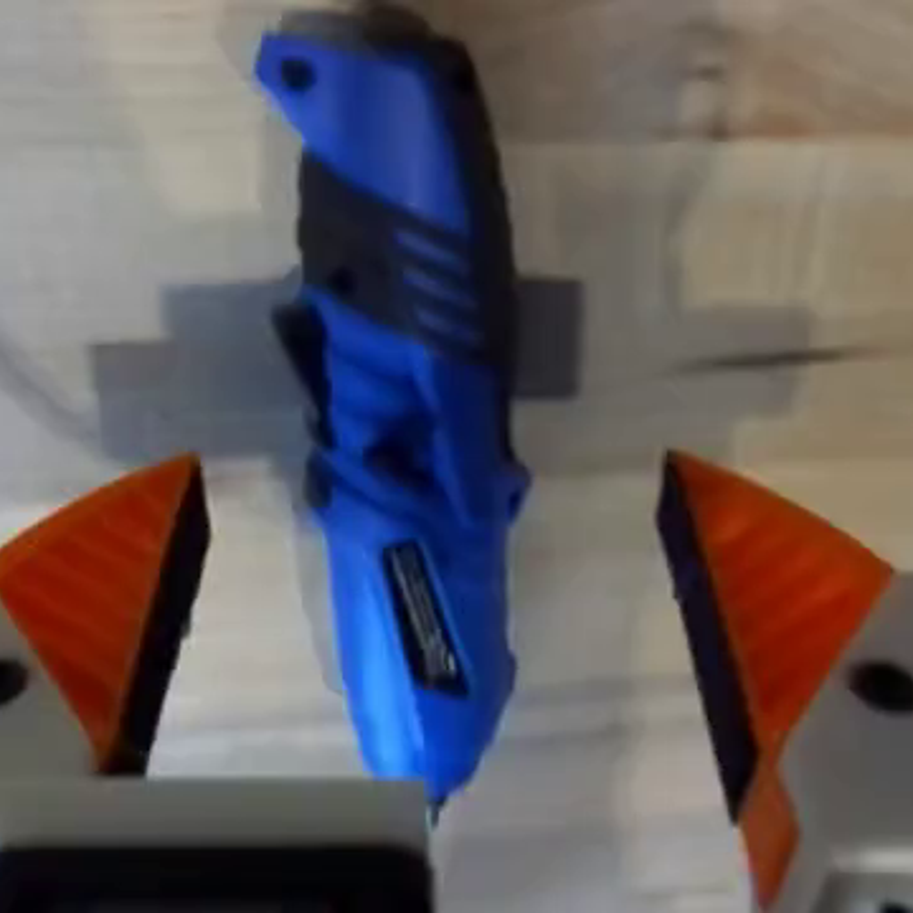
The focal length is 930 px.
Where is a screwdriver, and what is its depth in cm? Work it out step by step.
Position in the image: (399, 483)
Opposite edges: (305, 414), (510, 397)
Size in pixels = sqrt((510 - 305)^2 + (414 - 397)^2) = 206 px
Actual size ≈ 4.8 cm
Depth = focal length * actual size / size in pixels = 930 * 4.8 / 206 = 21.7 cm
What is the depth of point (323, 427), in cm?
21.6
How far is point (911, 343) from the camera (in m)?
0.262
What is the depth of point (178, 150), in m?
0.213
